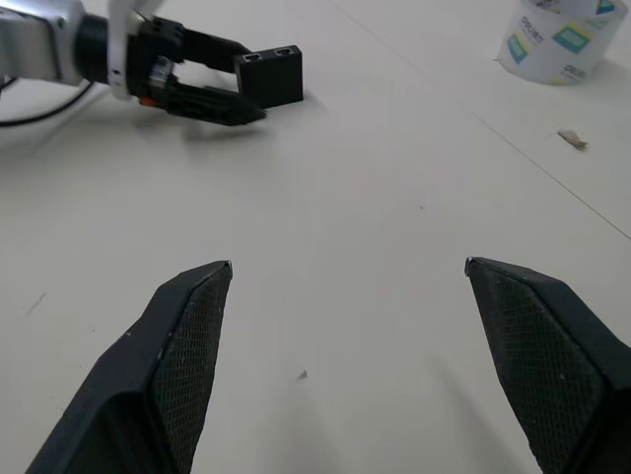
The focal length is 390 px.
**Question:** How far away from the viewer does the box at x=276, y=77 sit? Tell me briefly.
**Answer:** From where the picture was taken, the box at x=276, y=77 is about 30.4 cm away.

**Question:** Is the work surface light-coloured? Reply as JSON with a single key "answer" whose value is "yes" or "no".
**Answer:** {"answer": "yes"}

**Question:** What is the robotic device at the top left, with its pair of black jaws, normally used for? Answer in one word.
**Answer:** Gripping

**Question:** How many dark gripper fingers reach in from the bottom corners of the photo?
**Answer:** Two fingers

